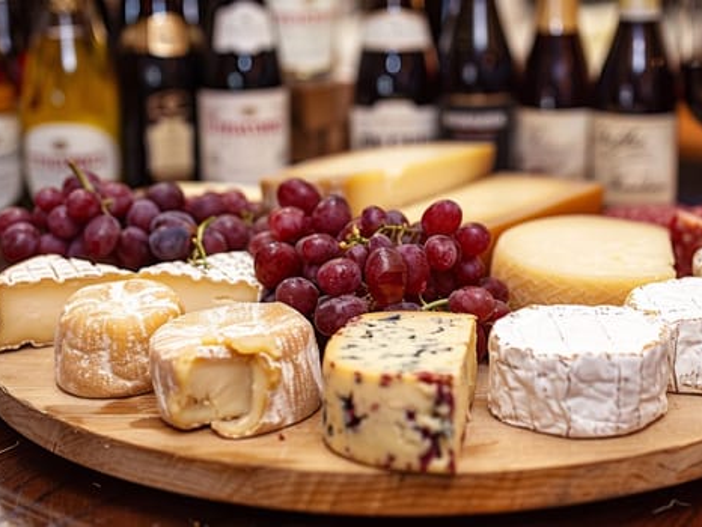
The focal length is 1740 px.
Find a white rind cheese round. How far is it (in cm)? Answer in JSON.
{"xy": [579, 369], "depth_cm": 86.0}
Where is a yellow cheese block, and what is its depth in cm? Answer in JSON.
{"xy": [390, 172], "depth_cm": 127.9}
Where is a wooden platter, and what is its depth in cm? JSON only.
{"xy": [381, 493], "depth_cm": 83.9}
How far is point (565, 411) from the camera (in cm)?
87.0
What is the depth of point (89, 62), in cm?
149.5
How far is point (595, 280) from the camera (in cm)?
104.2
